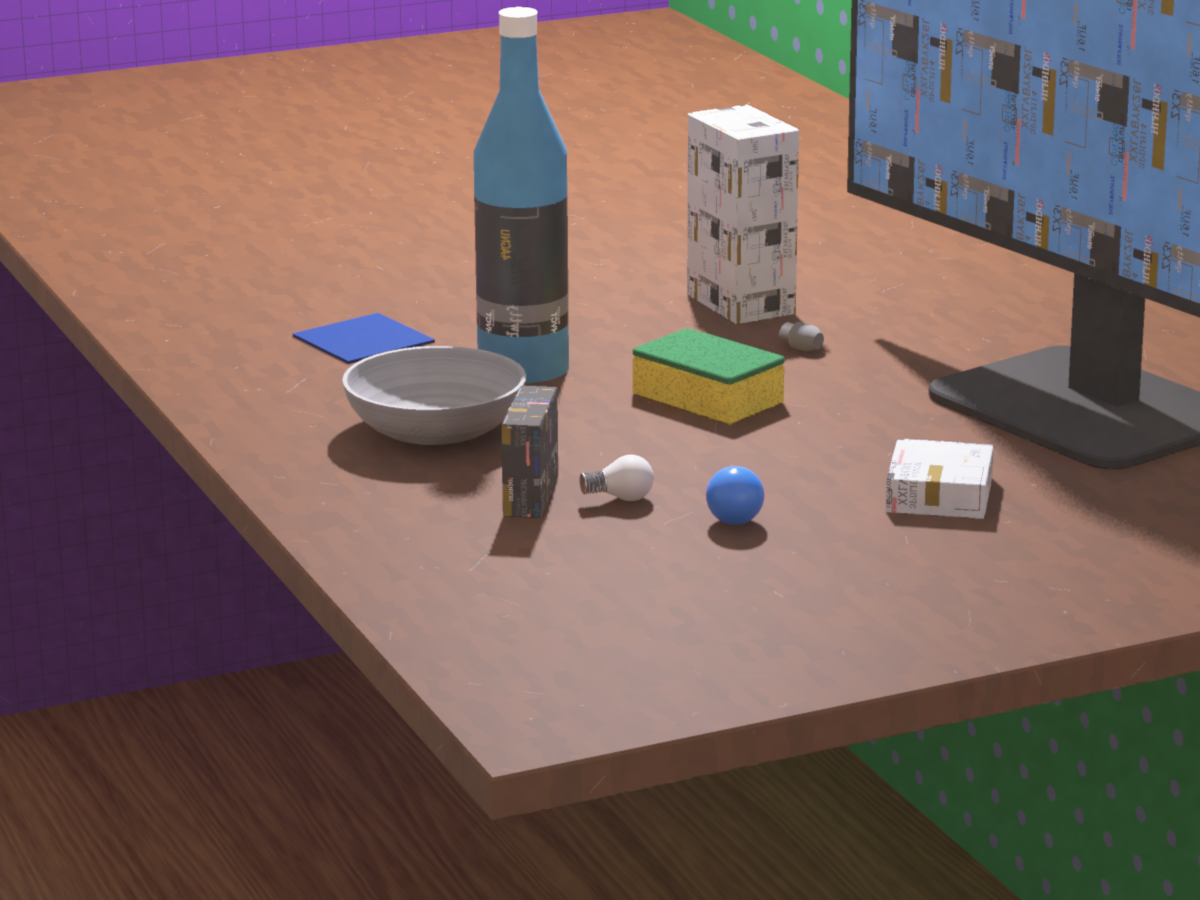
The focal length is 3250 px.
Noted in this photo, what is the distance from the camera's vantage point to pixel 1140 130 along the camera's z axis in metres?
2.477

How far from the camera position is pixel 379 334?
277.2cm

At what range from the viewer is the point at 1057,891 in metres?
3.321

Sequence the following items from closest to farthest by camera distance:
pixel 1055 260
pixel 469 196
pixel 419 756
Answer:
pixel 1055 260
pixel 469 196
pixel 419 756

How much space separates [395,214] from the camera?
3.100m

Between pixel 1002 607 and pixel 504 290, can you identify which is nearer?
pixel 1002 607

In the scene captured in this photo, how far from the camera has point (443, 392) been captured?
8.568 feet

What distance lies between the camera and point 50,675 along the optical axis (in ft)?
12.534

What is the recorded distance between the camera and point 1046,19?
8.310 ft

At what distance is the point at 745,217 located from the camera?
2.767m

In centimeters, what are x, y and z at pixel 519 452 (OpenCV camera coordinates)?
(-5.9, 0.2, 238.3)

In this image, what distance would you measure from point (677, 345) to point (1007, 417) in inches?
10.79

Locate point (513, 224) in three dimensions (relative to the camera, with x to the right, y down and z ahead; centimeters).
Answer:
(-7.0, -18.1, 261.8)

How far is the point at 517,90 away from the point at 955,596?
0.601 m

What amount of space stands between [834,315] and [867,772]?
0.976 m

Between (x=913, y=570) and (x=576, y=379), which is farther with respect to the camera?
(x=576, y=379)

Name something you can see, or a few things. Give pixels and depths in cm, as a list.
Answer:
- box (529,451): 238.2 cm
- sponge (708,375): 257.5 cm

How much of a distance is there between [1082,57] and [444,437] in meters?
0.573
